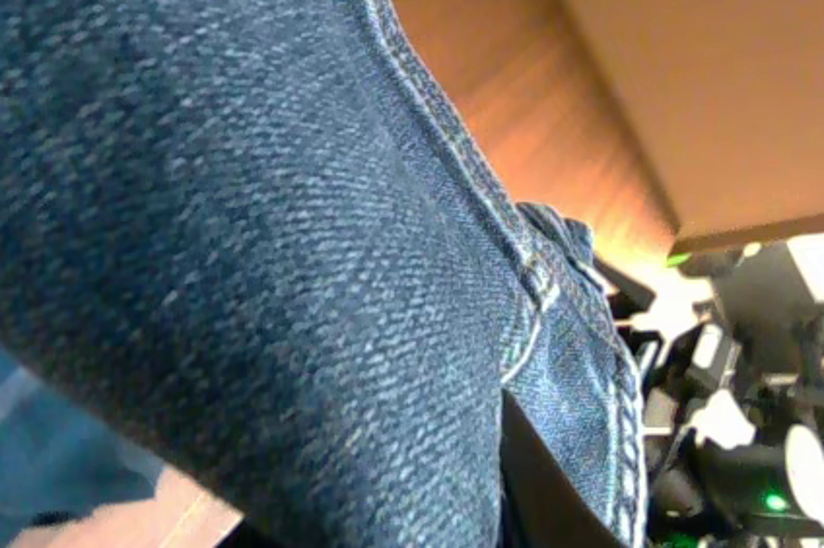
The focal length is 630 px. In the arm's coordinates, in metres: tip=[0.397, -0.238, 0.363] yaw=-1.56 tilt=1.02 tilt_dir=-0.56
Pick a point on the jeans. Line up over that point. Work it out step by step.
Jeans: at (195, 179)
Where the gripper would land: (19, 420)
Gap right in the image: about -0.044 m, ignoring height (the point only appears right of the landing spot because of the viewpoint)
Gap up in the image: about 0.023 m
Image right, in the arm's axes = (cos(yaw), sin(yaw)) = (cos(-1.56), sin(-1.56)) = (0.011, -1.000)
Image up, in the arm's axes = (-sin(yaw), cos(yaw)) = (1.000, 0.011)
Move = gap right * image right + gap up * image up = -0.044 * (0.011, -1.000) + 0.023 * (1.000, 0.011) = (0.023, 0.044) m
New position = tip + move = (0.397, -0.238) + (0.023, 0.044) = (0.420, -0.194) m
Length of the move = sqrt(0.023^2 + 0.044^2) = 0.050 m
Already lined up (within 0.02 m)? 0.050 >= 0.02, so no
